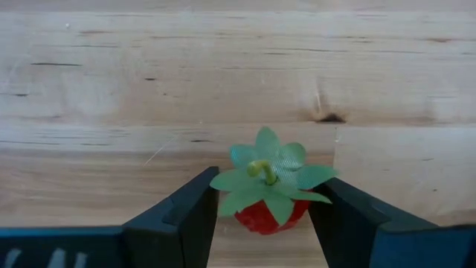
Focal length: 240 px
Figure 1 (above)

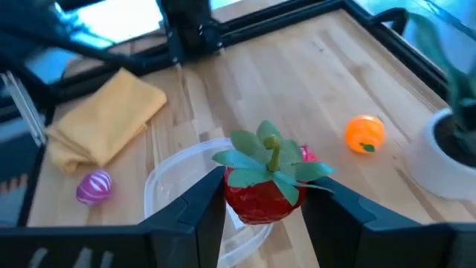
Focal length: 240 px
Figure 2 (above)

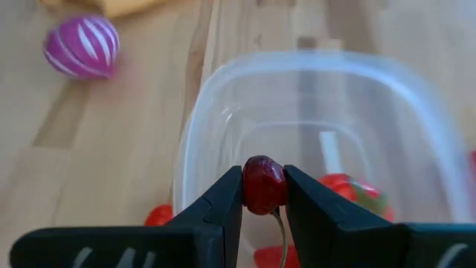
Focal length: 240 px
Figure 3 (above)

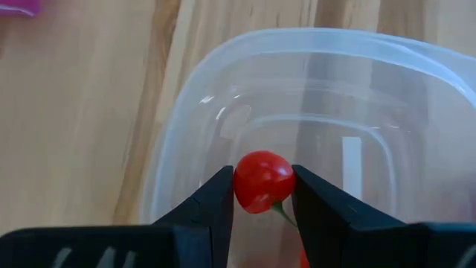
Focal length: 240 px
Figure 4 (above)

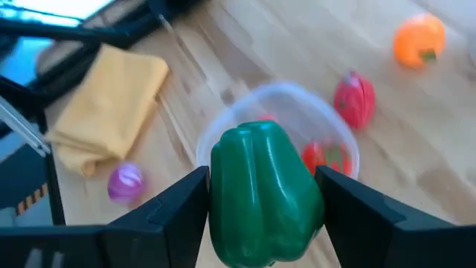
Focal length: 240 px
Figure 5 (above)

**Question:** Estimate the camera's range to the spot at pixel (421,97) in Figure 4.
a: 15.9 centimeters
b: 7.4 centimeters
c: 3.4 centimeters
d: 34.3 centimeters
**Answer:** a

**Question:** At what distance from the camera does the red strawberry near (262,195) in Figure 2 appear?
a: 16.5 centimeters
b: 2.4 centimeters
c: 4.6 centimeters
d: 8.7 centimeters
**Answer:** d

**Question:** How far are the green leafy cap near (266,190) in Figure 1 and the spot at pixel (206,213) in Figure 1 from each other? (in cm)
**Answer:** 2.2 centimeters

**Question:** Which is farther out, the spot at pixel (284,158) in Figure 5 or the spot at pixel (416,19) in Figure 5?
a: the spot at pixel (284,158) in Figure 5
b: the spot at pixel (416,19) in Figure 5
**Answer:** b

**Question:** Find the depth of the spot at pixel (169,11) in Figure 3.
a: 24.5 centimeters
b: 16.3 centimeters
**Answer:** a

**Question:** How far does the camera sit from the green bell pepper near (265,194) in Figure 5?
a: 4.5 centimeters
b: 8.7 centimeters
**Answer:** b

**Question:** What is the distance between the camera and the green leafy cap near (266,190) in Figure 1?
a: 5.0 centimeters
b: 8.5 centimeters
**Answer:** b

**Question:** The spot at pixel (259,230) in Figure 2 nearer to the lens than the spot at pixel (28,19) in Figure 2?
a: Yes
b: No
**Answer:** a

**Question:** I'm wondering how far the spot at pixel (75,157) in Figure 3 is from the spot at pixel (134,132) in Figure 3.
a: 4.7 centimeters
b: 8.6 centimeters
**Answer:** a

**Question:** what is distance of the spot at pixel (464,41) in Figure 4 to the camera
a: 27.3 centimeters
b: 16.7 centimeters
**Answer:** b

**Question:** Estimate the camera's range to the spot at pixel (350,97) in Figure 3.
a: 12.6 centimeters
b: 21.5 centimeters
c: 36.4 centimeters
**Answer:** b

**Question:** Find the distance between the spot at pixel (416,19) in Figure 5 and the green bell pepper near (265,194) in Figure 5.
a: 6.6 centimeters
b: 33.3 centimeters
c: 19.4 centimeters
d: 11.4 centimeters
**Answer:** b

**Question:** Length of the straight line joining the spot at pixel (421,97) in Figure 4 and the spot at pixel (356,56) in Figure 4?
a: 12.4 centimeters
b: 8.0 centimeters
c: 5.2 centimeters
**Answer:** c

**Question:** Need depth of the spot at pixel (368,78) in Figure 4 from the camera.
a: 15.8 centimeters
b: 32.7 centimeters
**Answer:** a

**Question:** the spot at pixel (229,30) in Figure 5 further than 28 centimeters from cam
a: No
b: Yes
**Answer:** b

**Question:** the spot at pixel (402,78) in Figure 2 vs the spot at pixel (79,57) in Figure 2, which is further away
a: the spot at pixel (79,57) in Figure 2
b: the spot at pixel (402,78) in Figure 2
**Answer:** a

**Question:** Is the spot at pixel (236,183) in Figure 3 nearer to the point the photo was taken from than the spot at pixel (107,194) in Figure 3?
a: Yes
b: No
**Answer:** a

